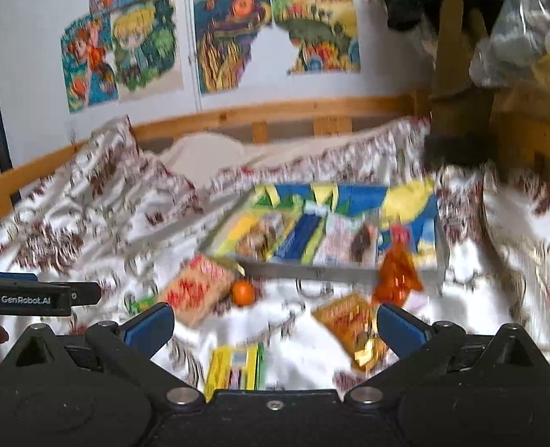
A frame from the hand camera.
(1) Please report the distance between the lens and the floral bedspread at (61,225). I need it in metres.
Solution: Close to 0.536 metres.
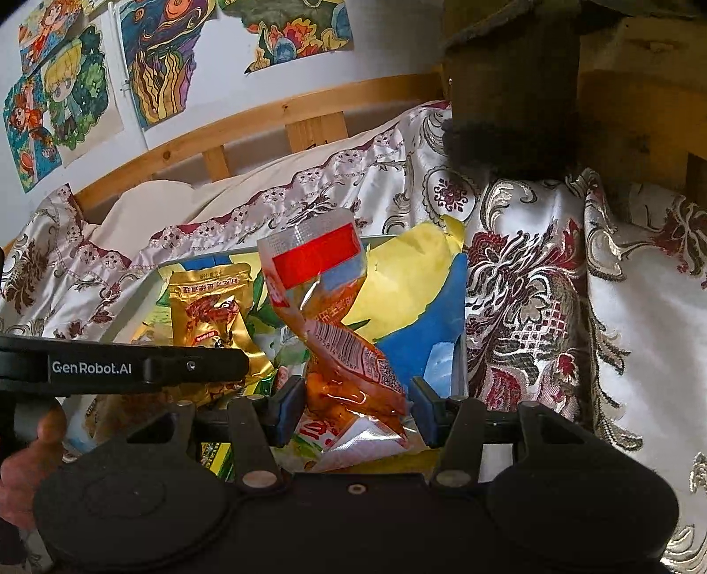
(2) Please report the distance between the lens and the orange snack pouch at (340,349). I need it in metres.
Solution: Close to 0.127 metres.
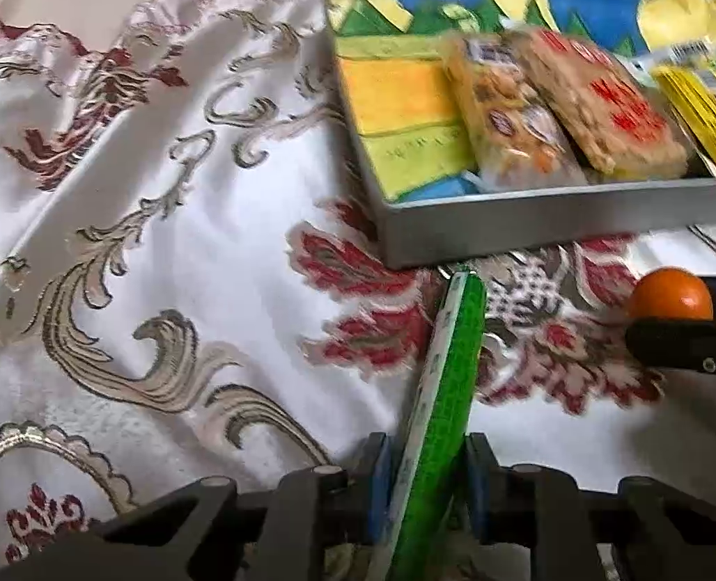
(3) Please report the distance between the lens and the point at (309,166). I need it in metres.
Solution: Close to 0.251 metres.
